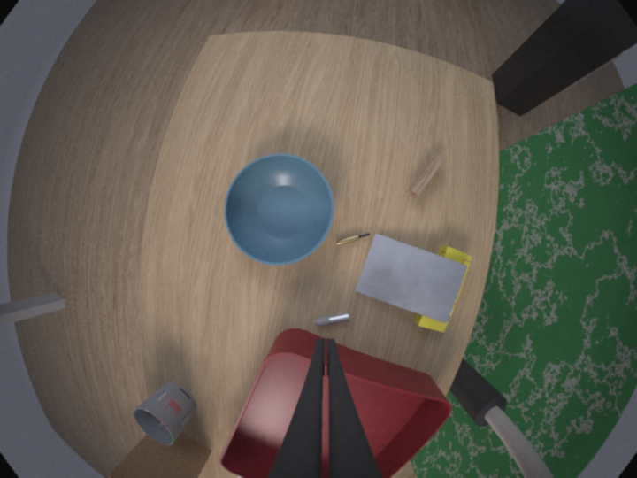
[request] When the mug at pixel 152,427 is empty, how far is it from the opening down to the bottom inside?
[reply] 0.105 meters
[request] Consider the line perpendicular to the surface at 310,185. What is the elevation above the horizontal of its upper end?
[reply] 50°
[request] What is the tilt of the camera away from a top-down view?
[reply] 2°
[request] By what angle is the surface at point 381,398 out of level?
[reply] 0°
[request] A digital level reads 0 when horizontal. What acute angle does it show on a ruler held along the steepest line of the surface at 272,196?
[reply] 0°
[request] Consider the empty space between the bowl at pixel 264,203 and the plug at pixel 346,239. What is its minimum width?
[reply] 0.028 meters
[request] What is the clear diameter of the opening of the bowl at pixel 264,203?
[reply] 0.146 meters
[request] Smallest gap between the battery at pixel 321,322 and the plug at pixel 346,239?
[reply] 0.104 meters
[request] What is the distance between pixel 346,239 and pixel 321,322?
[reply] 0.131 meters
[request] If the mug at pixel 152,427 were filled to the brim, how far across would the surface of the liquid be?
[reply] 0.090 meters
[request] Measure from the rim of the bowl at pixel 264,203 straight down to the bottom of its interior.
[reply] 0.047 meters
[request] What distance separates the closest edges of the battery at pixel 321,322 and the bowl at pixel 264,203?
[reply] 0.100 meters
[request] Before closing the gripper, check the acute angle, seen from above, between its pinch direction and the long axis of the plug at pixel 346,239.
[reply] 15°
